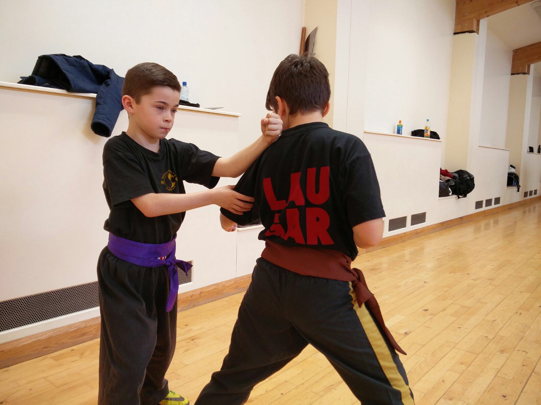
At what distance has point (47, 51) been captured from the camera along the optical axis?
199cm

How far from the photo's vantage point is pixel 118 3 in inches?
88.8

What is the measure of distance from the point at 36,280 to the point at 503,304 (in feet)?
9.20

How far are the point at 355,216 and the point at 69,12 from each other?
6.46 feet

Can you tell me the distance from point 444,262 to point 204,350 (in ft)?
8.98

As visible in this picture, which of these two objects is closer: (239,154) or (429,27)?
(239,154)

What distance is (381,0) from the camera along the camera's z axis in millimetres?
4426

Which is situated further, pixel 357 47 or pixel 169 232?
pixel 357 47

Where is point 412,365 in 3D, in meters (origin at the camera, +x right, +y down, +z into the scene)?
(0.66, 0.76, 1.88)

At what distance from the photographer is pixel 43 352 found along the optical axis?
6.24 feet

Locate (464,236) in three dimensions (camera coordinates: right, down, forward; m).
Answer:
(2.51, 0.44, 5.20)

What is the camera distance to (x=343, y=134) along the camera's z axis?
3.05 feet

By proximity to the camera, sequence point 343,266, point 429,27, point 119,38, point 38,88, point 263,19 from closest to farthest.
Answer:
1. point 343,266
2. point 38,88
3. point 119,38
4. point 263,19
5. point 429,27

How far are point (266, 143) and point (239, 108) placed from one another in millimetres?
2109

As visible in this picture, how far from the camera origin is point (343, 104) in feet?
11.8

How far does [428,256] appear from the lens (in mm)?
4078

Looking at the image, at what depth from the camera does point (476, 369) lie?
1.85 m

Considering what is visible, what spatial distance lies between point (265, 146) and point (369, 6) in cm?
326

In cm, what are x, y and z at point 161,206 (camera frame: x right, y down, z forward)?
(-29, 1, 109)

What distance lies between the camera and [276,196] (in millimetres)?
1003

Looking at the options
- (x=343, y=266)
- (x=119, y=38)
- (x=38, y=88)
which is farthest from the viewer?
(x=119, y=38)

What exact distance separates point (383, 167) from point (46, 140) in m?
3.32

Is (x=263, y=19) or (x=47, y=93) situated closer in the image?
(x=47, y=93)
